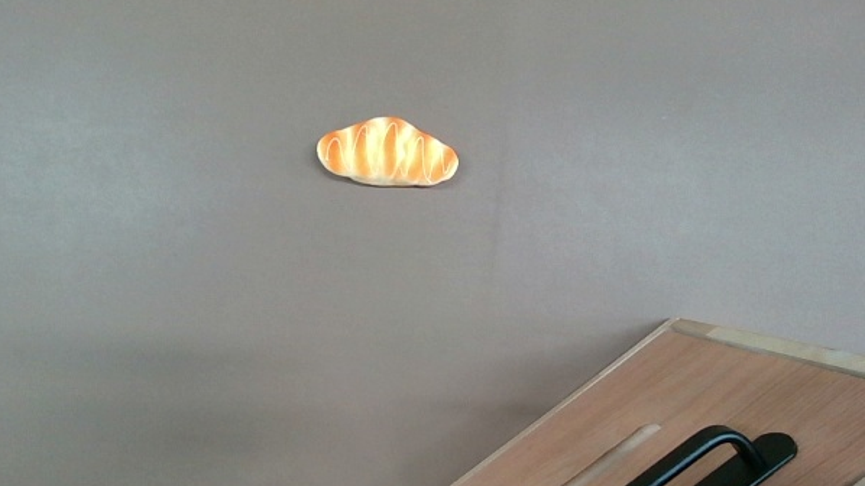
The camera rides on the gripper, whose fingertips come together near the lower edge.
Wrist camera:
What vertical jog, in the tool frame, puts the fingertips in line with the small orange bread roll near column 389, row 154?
up 12.5 cm
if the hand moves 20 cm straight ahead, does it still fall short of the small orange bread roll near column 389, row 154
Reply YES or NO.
YES
